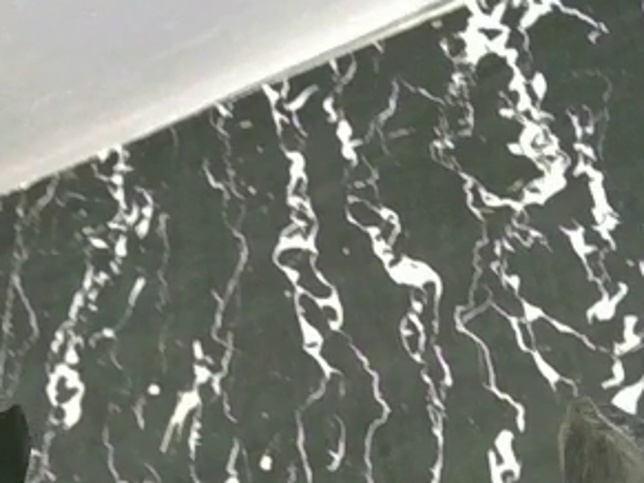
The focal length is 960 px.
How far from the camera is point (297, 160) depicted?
578 mm

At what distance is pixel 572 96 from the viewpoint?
51.5cm

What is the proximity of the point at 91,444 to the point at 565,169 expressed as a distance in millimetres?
296

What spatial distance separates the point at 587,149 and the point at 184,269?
0.786ft

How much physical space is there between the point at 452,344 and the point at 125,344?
0.662 feet

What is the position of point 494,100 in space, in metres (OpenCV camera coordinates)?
(0.096, -0.077, 0.536)

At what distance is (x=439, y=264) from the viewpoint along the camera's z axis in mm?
495

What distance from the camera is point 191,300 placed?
557 millimetres

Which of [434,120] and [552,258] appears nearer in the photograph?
[552,258]

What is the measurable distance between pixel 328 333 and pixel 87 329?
165mm

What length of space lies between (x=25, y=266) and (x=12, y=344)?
5.8cm

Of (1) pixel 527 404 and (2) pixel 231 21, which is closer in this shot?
(1) pixel 527 404

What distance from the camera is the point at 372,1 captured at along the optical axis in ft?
1.984

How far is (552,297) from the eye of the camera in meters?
0.456

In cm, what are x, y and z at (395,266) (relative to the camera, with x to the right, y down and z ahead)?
(3.9, 1.4, 50.7)

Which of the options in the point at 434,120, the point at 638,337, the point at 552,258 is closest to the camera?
the point at 638,337

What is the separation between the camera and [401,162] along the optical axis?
542mm

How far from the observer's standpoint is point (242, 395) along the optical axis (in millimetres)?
505

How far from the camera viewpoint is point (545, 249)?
0.472 m

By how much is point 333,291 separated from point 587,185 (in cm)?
14.2

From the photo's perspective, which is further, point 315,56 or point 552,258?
point 315,56

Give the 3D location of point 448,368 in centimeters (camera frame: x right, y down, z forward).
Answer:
(6.1, 6.2, 46.1)

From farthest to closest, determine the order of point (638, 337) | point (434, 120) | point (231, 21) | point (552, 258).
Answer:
1. point (231, 21)
2. point (434, 120)
3. point (552, 258)
4. point (638, 337)
